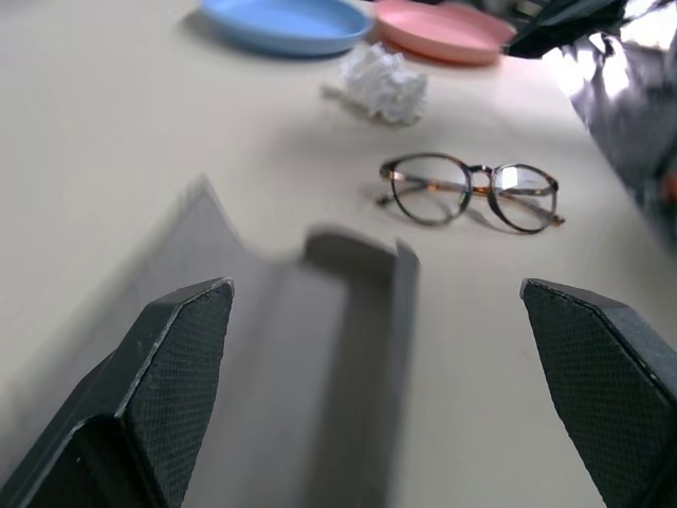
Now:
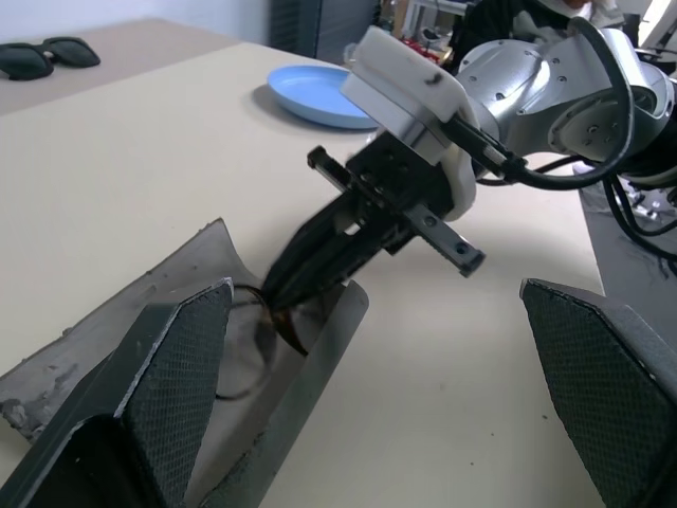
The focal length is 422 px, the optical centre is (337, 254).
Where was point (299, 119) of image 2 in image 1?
[250, 49]
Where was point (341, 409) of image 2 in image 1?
[429, 416]
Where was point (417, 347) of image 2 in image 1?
[485, 313]
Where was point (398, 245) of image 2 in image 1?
moved
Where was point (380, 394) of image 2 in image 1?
[466, 384]
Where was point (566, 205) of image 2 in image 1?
[567, 122]
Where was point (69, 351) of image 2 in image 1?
[19, 419]
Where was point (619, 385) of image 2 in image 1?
on the gripper
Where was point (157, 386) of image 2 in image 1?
on the gripper
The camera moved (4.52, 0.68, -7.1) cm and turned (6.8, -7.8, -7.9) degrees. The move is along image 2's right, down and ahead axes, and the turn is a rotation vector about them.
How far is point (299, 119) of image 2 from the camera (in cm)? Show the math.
Same point in image 1: (250, 49)
Lens distortion: small
With the camera's turn undone = (250, 49) rotated by (-6.8, 7.8, 7.9) degrees = (335, 105)
Parallax in x = 335 - 299 = 36 px
Pixels from centre = 335 - 337 = -2 px
Depth = (focal length * move right - pixels from centre * move ahead) / parallax = (422 * 4.52 - (-2) * (-7.1)) / 36 = (1907.44 - 14.2) / 36 = 1893.24 / 36 = 52.6 cm
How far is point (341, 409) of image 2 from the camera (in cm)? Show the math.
Same point in image 1: (429, 416)
Lens distortion: small
With the camera's turn undone = (429, 416) rotated by (-6.8, 7.8, 7.9) degrees = (469, 501)
Parallax in x = 469 - 341 = 128 px
Pixels from centre = 469 - 337 = 132 px
Depth = (focal length * move right - pixels from centre * move ahead) / parallax = (422 * 4.52 - 132 * (-7.1)) / 128 = (1907.44 - (-937.2)) / 128 = 2844.64 / 128 = 22.2 cm
